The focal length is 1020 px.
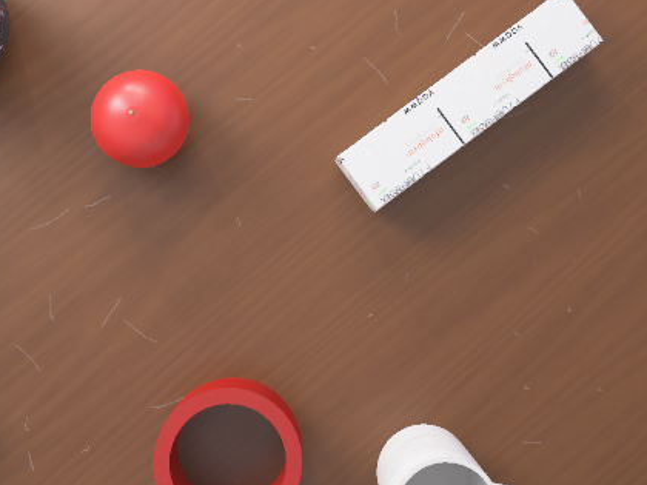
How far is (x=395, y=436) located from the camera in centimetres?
71.6

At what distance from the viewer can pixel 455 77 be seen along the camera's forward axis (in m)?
0.681

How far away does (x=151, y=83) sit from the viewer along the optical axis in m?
0.663

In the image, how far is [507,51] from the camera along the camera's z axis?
681mm

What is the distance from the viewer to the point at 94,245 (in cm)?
71.5

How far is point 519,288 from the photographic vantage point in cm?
72.3

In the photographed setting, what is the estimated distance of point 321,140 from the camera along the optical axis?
718 millimetres

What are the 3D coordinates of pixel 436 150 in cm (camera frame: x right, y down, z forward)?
(7.6, -6.2, 68.1)

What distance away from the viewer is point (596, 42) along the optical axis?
683 millimetres

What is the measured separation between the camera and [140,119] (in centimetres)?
65.5
